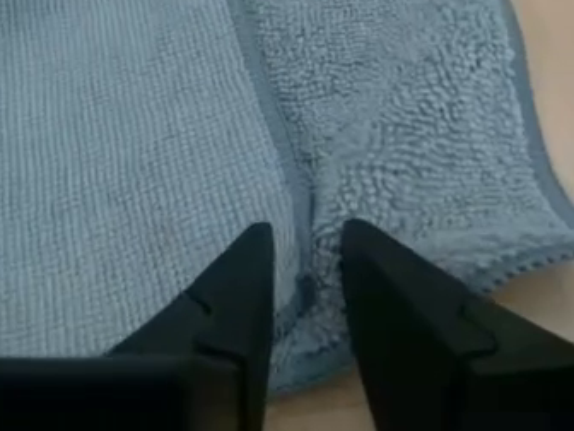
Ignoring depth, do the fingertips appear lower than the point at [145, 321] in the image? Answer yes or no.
no
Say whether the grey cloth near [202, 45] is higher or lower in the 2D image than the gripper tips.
higher
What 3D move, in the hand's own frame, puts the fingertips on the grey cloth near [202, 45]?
2.4 cm left, 2.9 cm up and 5.5 cm forward
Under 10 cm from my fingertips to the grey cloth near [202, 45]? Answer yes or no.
yes
